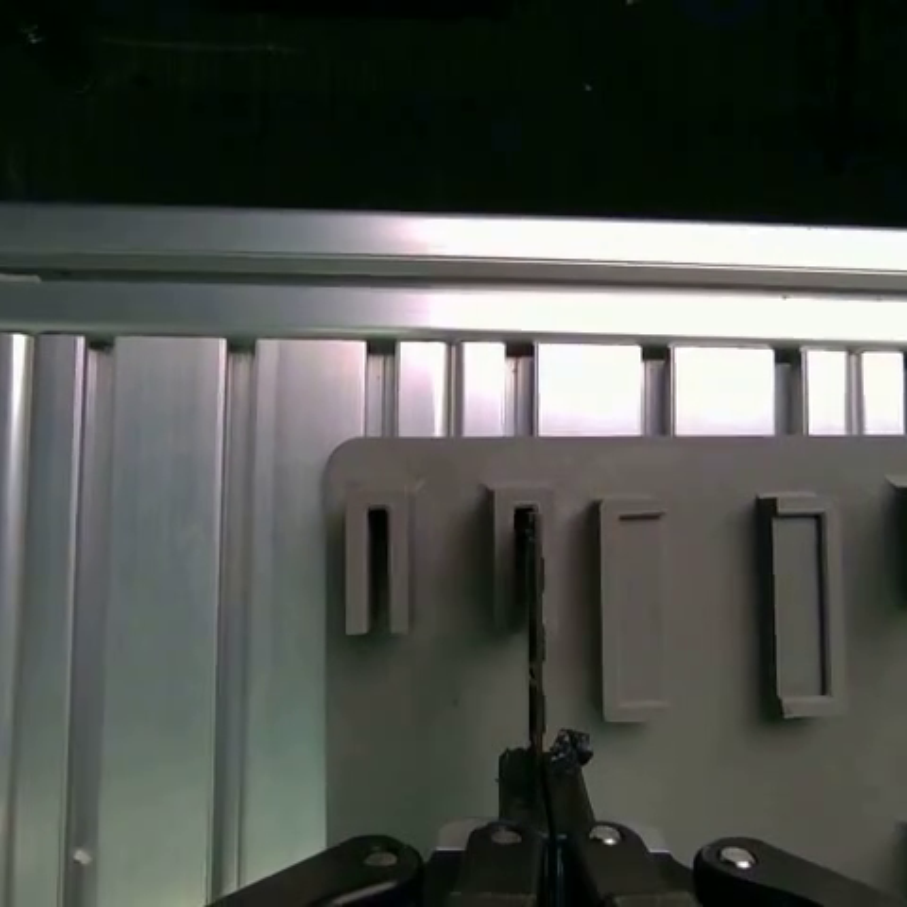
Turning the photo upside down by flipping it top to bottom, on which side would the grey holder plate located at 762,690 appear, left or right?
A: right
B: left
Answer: A: right
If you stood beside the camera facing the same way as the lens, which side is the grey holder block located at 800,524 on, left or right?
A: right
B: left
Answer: A: right
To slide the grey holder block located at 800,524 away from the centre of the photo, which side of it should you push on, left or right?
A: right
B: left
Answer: B: left
